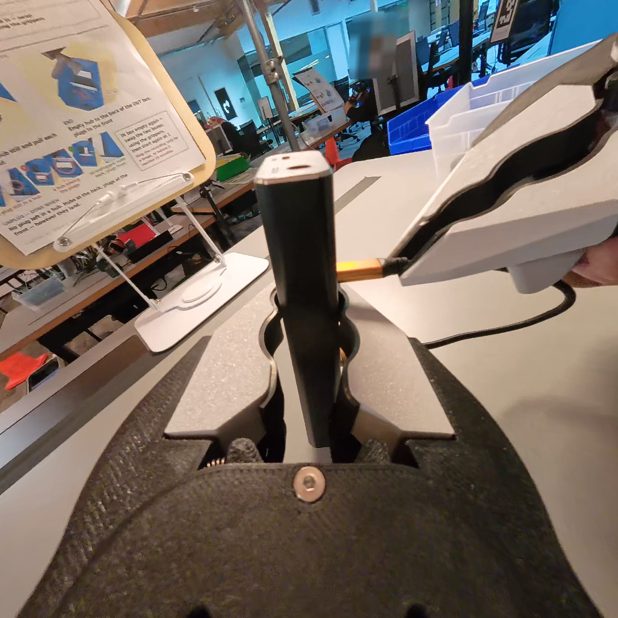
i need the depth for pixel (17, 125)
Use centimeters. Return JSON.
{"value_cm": 31.3}

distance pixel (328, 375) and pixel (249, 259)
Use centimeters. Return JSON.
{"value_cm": 39.6}

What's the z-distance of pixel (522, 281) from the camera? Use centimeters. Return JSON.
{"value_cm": 11.4}

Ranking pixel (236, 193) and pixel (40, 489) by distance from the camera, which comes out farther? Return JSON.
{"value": "pixel (236, 193)"}

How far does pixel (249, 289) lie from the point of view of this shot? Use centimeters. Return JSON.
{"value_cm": 40.9}

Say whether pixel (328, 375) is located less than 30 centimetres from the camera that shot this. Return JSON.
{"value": true}

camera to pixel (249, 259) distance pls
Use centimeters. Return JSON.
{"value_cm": 48.4}

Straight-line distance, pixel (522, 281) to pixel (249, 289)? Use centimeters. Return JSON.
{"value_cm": 35.0}

